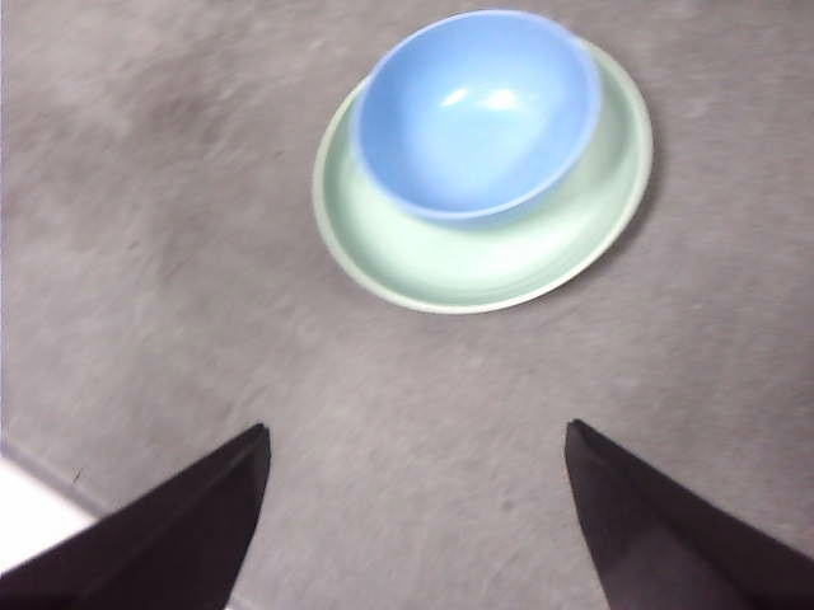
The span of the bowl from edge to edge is 138 millimeters.
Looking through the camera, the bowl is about 390 millimeters away.
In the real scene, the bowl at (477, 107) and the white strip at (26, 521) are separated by 392 millimeters, point to point.
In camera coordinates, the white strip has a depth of 355 millimeters.
